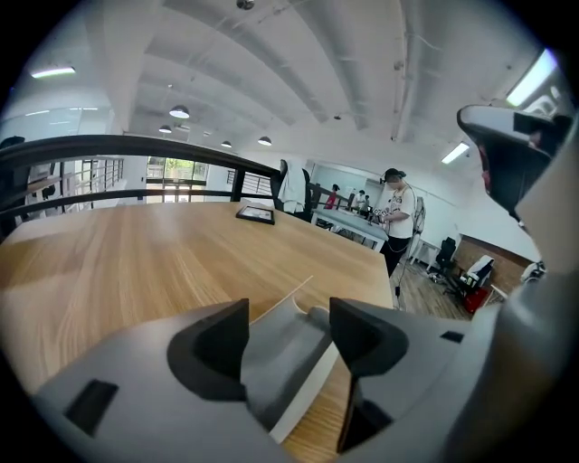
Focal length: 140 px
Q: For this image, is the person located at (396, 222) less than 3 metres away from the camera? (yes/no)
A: yes
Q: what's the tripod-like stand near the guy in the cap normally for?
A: A stand like that is normally used to hold a camera or other equipment steady.
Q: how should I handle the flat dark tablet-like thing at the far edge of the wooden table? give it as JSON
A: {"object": "flat dark tablet-like item", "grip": "hold gently by opposite edges", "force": "low", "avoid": ["pressing on the flat face", "dropping it", "sliding it off the table edge"]}
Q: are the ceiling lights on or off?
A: The ceiling lights are on.
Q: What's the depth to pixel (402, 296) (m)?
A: 1.6
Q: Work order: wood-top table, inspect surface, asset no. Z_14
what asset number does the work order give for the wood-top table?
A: The work order gives asset number Z_14 for the wood-top table.
